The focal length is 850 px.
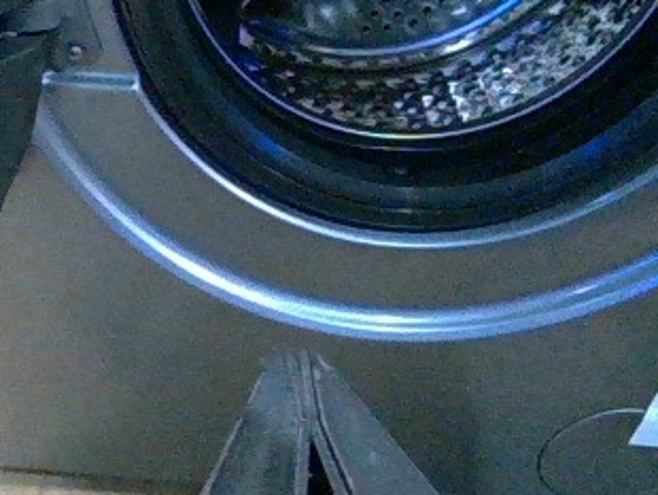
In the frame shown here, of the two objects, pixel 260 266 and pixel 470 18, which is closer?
pixel 260 266

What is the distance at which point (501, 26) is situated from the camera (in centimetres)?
90.2

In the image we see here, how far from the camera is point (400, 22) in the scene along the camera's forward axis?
908 millimetres

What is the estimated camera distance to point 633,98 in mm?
554

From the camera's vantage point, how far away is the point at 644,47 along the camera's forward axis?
559 millimetres

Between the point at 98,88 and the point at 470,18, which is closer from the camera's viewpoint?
the point at 98,88

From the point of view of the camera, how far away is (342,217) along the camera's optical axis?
0.560 m

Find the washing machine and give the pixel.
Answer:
[160, 379]

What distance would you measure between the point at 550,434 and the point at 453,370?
10.1cm

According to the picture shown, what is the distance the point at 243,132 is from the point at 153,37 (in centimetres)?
8.9

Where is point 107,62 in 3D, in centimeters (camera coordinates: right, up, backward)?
(-12.9, 10.8, -47.9)

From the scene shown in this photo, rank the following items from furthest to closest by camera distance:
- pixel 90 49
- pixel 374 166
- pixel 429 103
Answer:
pixel 429 103, pixel 374 166, pixel 90 49

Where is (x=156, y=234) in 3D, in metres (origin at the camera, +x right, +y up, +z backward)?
(-0.114, 0.008, -0.550)

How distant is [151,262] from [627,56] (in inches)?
13.20

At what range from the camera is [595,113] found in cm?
57.4

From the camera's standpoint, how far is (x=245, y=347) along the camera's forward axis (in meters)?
0.609

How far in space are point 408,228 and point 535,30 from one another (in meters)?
0.401

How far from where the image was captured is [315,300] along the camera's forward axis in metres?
0.587
